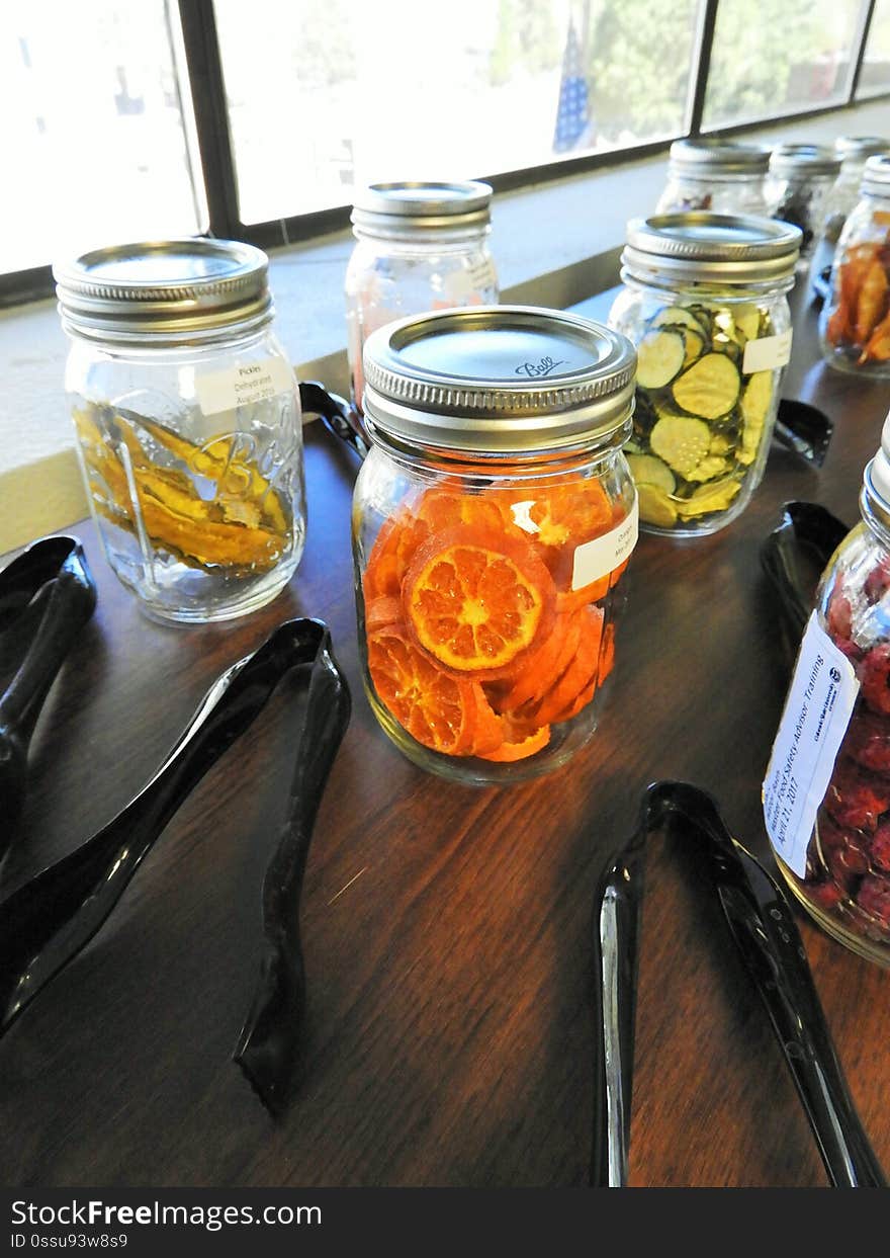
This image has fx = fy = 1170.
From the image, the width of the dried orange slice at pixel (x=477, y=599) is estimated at 4 cm.
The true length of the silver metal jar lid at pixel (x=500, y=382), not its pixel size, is 7 cm.
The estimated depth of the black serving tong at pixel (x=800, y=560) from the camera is 45 cm.
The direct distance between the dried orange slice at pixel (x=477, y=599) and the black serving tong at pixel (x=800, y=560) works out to 18 cm.
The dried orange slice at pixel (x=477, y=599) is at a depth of 32 cm.
